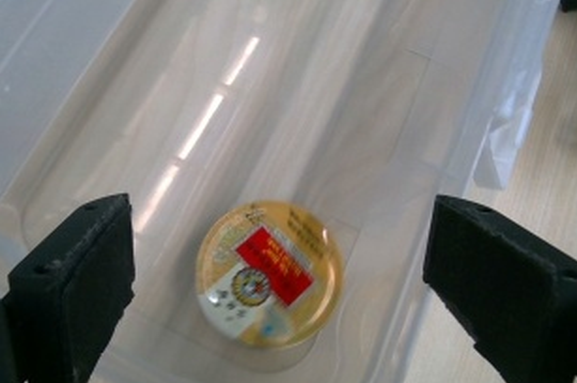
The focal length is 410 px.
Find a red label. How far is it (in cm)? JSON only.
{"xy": [269, 275], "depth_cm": 19.5}
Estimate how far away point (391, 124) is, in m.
0.246
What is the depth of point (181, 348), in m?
0.211
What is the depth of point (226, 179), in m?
0.236
